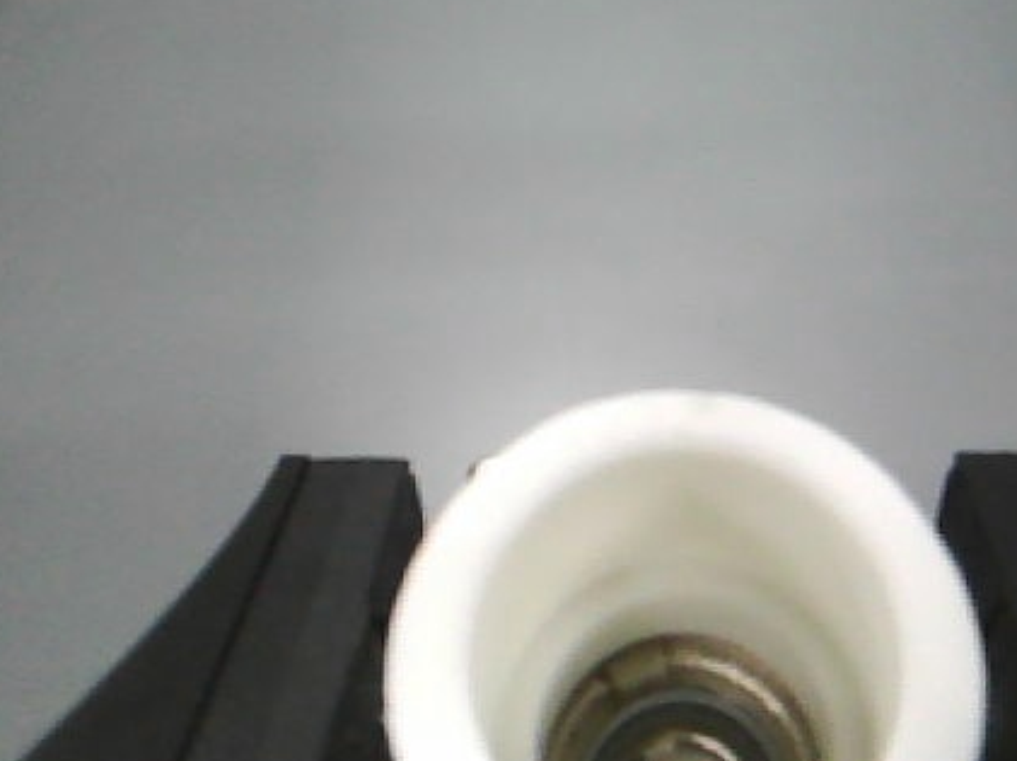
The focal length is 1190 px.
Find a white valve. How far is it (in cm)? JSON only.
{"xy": [682, 619], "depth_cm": 12.2}
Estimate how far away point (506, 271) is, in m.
1.470
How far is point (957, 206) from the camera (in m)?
1.521
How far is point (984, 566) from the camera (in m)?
0.104
